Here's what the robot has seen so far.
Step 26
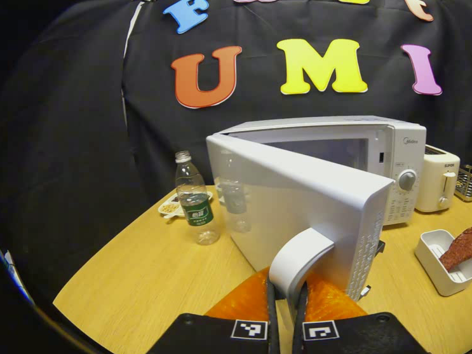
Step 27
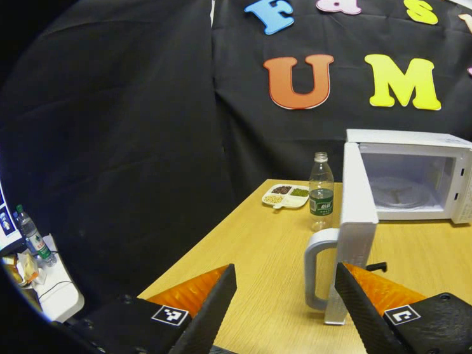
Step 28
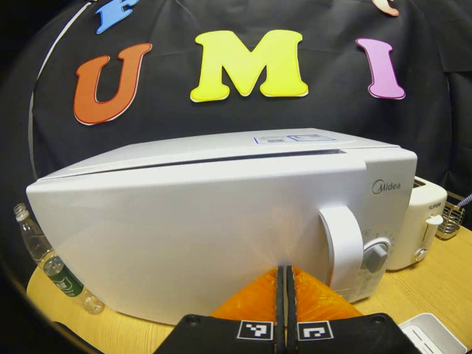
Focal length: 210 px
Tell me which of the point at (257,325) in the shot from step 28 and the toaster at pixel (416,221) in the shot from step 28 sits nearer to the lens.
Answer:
The point at (257,325) in the shot from step 28 is nearer.
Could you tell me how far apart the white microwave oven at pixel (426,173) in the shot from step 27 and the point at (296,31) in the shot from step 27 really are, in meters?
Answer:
Somewhere around 0.853 meters.
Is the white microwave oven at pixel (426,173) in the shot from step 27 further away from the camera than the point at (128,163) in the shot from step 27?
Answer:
No.
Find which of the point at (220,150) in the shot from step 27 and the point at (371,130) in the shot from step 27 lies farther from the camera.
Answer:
It would be the point at (220,150) in the shot from step 27.
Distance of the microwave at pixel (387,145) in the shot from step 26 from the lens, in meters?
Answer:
It's about 0.271 meters away.
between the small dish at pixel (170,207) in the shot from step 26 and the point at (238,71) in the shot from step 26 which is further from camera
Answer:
That would be the point at (238,71) in the shot from step 26.
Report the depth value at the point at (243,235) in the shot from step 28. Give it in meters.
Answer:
Somewhere near 0.125 meters.
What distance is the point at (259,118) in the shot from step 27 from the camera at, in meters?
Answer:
It's 0.840 meters away.
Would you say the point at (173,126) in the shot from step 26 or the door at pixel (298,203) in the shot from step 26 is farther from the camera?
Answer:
That would be the point at (173,126) in the shot from step 26.
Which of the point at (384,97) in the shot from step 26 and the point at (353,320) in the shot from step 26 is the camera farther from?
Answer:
I'd go with the point at (384,97) in the shot from step 26.
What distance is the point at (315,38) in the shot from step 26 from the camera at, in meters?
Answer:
Somewhere near 0.584 meters.
